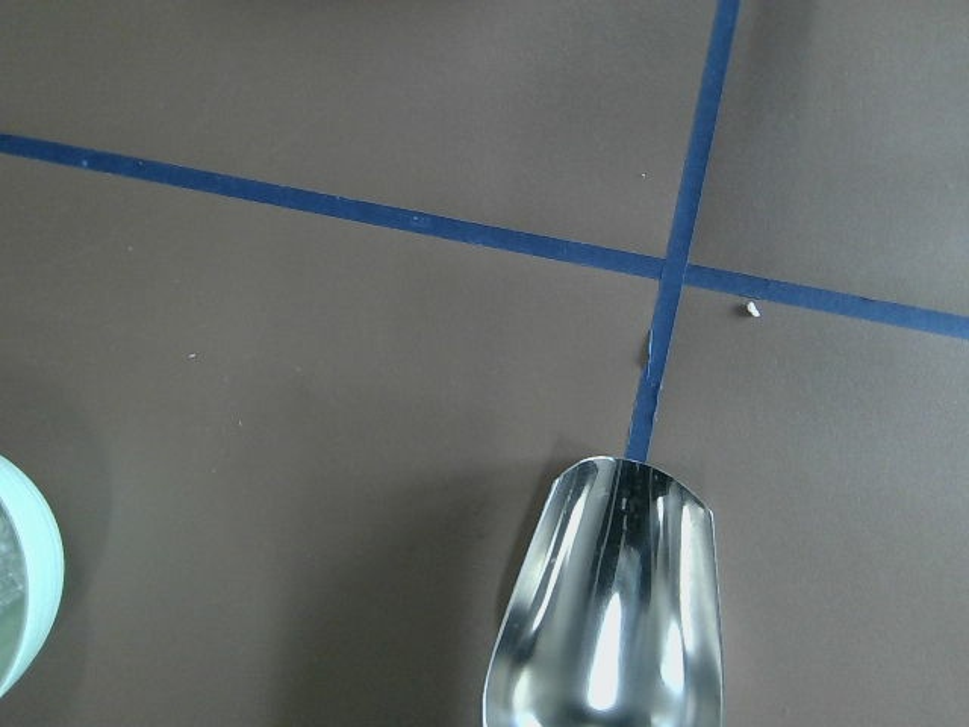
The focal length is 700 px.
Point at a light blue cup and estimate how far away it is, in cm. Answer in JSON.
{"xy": [32, 552], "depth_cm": 29.5}
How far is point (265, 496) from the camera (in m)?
0.332
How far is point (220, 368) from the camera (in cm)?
33.5
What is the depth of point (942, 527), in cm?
31.4
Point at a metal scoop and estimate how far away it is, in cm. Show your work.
Pixel: (610, 629)
Edges: (514, 592), (716, 592)
Apparent span = 716 - 514 = 202 px
Real span: about 8.8 cm
Depth = focal length * real span / apparent span = 700 * 8.8 / 202 = 30.5 cm
